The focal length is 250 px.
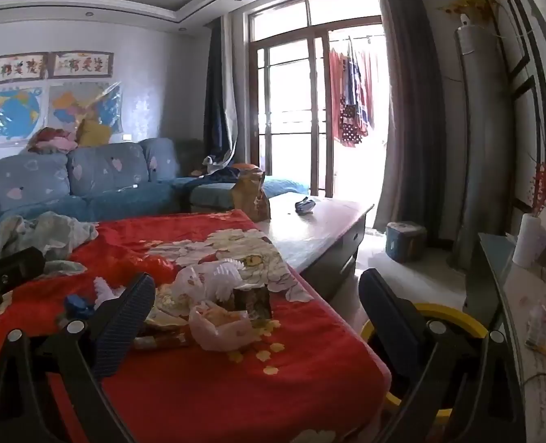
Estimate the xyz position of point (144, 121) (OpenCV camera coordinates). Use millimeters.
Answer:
(-1683, -1316, 2817)

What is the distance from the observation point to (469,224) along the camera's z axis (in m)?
1.384

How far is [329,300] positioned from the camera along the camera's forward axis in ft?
4.183

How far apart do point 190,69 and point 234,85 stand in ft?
3.480

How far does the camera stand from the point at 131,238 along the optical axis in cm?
59.5

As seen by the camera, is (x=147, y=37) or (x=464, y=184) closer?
(x=464, y=184)

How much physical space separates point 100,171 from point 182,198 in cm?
100.8

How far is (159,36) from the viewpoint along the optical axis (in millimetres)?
2563

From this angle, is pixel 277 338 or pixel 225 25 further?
pixel 225 25

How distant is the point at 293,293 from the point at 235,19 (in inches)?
137.15

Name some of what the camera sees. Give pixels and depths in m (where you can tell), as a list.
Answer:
- yellow-rimmed bin (457, 314)
- coffee table (318, 228): 1.175 m
- brown paper bag (251, 192): 1.212 m
- pinkish plastic bag (219, 326): 0.248 m
- glass side table (517, 294)

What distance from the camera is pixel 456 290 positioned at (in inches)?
48.21

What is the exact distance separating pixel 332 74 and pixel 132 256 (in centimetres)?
270.1

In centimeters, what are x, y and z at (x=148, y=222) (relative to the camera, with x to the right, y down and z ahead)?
(-40.4, 0.8, 74.5)

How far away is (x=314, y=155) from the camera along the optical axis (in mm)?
2584

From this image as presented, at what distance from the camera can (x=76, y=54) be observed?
1.765 metres

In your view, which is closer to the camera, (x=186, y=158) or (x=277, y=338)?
(x=277, y=338)

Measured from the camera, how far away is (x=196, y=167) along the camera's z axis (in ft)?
10.054
